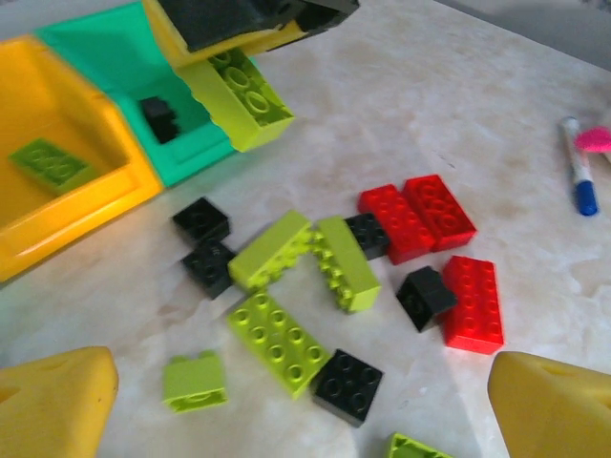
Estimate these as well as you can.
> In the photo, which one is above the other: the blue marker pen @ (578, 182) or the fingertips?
the blue marker pen @ (578, 182)
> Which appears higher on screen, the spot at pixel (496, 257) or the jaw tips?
the spot at pixel (496, 257)
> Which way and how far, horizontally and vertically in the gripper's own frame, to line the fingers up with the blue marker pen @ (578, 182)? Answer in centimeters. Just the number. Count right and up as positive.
(+25.6, -3.8)
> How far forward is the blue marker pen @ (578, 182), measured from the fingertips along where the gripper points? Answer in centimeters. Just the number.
26.3
